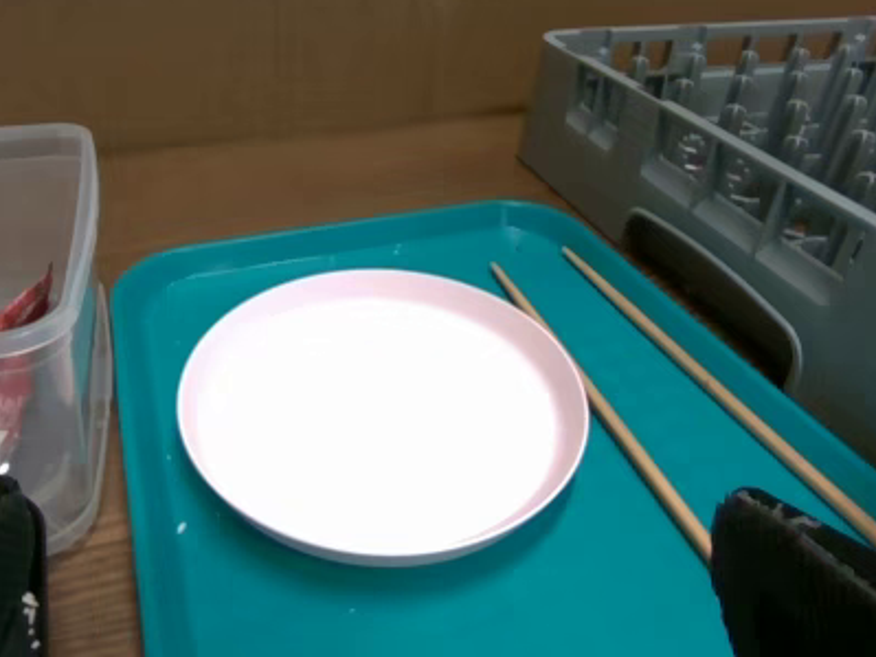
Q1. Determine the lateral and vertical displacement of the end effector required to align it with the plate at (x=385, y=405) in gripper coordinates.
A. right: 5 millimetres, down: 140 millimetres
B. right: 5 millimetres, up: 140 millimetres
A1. A. right: 5 millimetres, down: 140 millimetres

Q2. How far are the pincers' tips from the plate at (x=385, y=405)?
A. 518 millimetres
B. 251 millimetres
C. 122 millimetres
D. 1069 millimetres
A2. B. 251 millimetres

